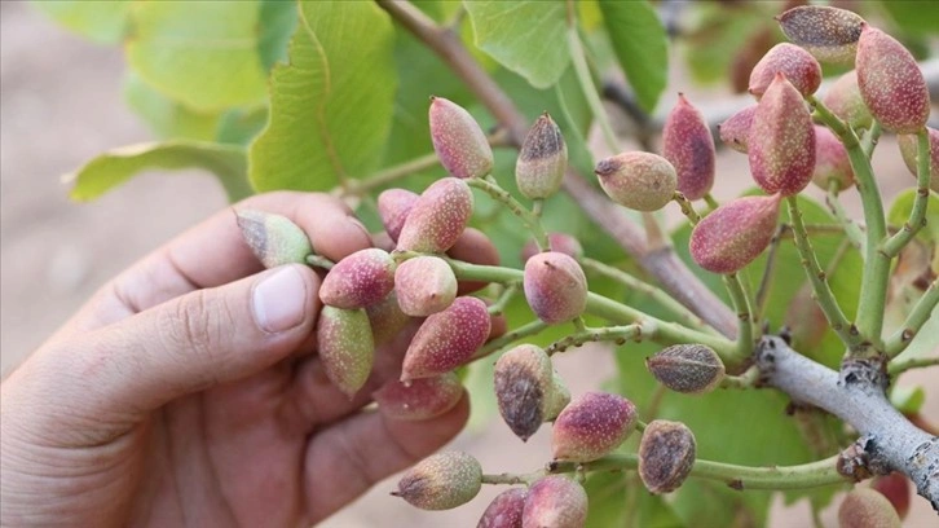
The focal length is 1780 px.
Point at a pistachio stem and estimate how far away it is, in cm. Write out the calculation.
Location: (728, 471)
Edge pixels: (550, 463), (845, 479)
Size in pixels = √((845 − 550)² + (479 − 463)²) = 295 px
True size ≈ 5.4 cm
Distance = focal length × true size ÷ size in pixels = 1780 × 5.4 ÷ 295 = 32.6 cm
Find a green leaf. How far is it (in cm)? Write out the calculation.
Location: (162, 159)
Edge pixels: (66, 175), (246, 161)
Size in pixels = √((246 − 66)² + (175 − 161)²) = 181 px
True size ≈ 4.6 cm
Distance = focal length × true size ÷ size in pixels = 1780 × 4.6 ÷ 181 = 45.2 cm
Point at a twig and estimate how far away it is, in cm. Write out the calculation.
Location: (819, 278)
Edge pixels: (787, 198), (847, 344)
Size in pixels = √((847 − 787)² + (344 − 198)²) = 158 px
True size ≈ 2.9 cm
Distance = focal length × true size ÷ size in pixels = 1780 × 2.9 ÷ 158 = 32.7 cm
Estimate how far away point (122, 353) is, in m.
0.38
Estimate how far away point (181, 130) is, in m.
0.58
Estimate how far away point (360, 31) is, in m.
0.42
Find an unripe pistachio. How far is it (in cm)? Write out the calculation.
Location: (781, 140)
Edge pixels: (781, 74), (784, 196)
Size in pixels = √((784 − 781)² + (196 − 74)²) = 122 px
True size ≈ 2.1 cm
Distance = focal length × true size ÷ size in pixels = 1780 × 2.1 ÷ 122 = 30.6 cm
